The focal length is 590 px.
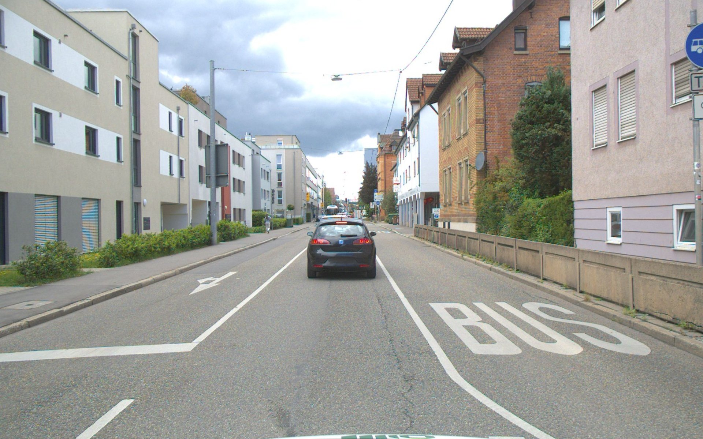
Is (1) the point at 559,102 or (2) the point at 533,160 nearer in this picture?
(1) the point at 559,102

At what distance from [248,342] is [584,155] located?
11291 mm

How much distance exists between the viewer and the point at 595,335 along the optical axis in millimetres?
7896

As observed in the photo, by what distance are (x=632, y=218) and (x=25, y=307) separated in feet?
39.9

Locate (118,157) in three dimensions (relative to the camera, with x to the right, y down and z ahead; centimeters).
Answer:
(-1253, -291, 3107)

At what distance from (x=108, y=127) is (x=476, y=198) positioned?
18420mm

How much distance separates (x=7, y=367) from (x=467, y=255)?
51.9 feet

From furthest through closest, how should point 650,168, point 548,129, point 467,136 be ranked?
point 467,136 > point 548,129 > point 650,168

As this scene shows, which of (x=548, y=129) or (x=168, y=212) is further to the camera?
(x=168, y=212)

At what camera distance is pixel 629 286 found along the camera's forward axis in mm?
9325

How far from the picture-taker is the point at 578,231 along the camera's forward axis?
15.9 metres

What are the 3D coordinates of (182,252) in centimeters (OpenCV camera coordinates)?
(-728, 145, 2462)

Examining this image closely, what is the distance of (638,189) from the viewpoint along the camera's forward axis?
12546 mm

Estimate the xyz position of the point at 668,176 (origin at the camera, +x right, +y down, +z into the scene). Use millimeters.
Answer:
(5994, -723, 11397)

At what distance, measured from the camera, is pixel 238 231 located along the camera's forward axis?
37156 mm

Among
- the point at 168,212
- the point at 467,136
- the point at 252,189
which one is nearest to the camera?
the point at 467,136

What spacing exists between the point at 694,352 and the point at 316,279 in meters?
8.92

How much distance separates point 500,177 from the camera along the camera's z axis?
24.7m

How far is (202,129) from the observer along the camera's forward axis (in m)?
48.4

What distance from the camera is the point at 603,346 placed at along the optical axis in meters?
7.19

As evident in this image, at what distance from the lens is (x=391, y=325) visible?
8496mm

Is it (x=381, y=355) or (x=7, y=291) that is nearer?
(x=381, y=355)

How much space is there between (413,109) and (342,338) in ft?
167
